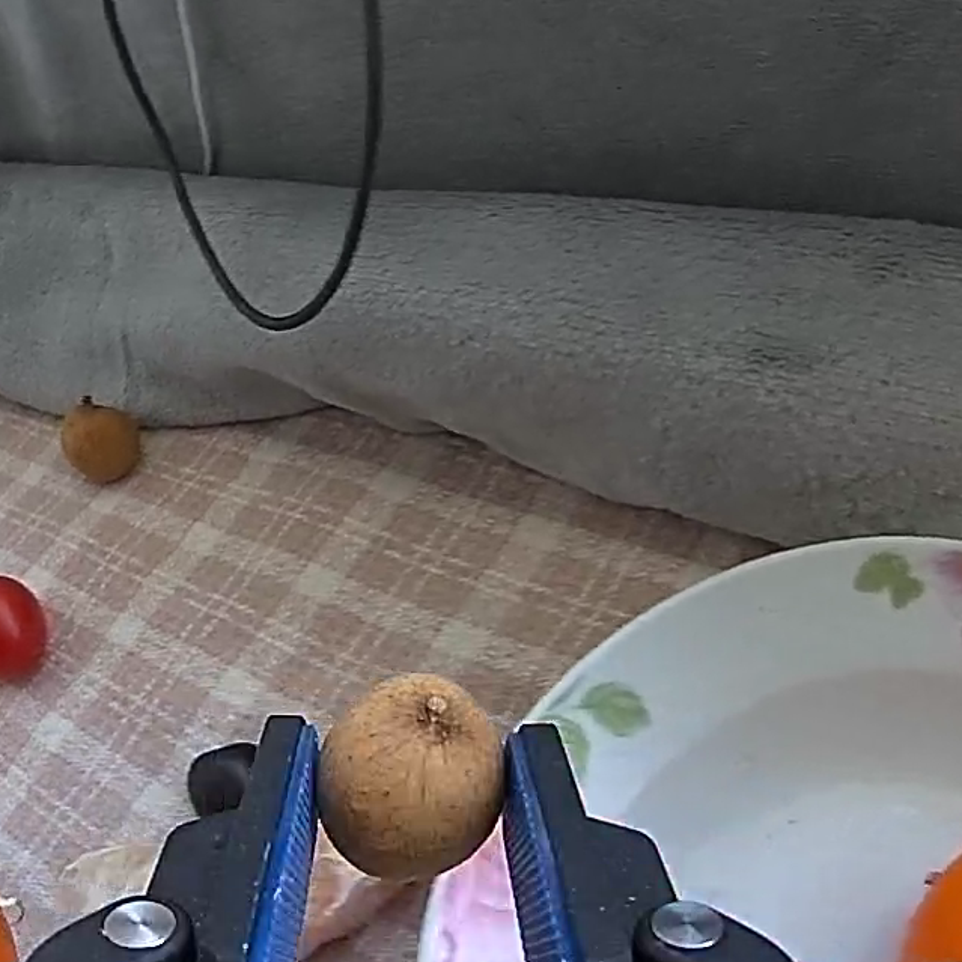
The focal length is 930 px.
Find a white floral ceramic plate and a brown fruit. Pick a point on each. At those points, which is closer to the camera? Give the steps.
White floral ceramic plate: at (831, 715), depth ≈ 18.0 cm
Brown fruit: at (413, 756), depth ≈ 10.9 cm
Comparison: 10.9 < 18.0
Closer to the camera: brown fruit
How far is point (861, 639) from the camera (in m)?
0.179
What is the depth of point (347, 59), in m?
0.240
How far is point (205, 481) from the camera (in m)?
0.307
